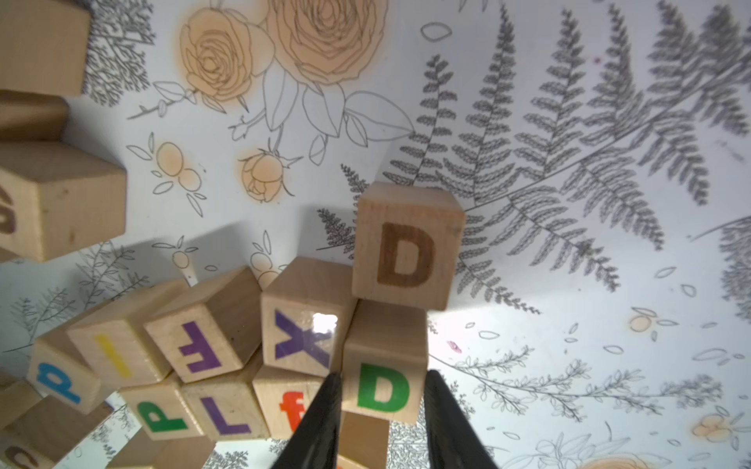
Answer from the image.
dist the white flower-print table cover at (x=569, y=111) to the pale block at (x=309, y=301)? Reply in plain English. About 10.3 cm, straight-line.
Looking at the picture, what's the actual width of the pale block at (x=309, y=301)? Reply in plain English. It's about 3.0 cm across.
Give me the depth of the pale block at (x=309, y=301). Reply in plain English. Depth: 8.7 cm.
